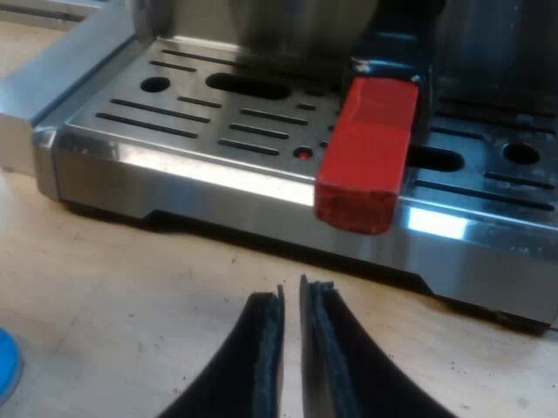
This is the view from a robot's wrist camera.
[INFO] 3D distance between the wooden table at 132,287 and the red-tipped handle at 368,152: 19.9 centimetres
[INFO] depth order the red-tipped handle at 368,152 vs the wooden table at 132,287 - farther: the wooden table
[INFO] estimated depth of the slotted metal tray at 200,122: 31.4 centimetres
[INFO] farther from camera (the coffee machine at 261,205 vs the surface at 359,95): the coffee machine at 261,205
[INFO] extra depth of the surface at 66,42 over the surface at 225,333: 12.1 centimetres
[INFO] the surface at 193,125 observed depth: 31.2 centimetres
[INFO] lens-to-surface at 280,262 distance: 30.9 centimetres
